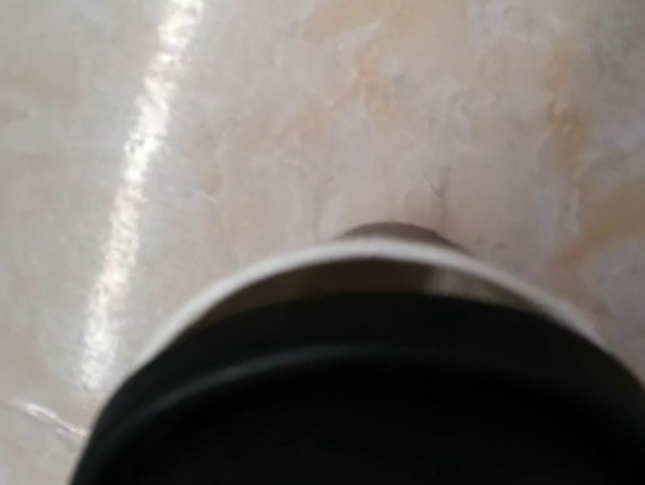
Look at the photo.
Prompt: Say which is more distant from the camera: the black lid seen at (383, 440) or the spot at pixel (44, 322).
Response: That's the spot at pixel (44, 322).

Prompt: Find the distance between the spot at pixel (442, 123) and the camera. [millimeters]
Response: Somewhere near 199 millimeters.

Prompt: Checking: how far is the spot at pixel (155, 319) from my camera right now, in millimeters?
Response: About 219 millimeters.

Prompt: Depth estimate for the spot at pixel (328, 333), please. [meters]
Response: Estimated at 0.073 meters.

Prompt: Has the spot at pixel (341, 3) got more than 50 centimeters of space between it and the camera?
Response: no

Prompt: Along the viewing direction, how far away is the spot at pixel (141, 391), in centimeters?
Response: The depth is 8.0 centimeters.

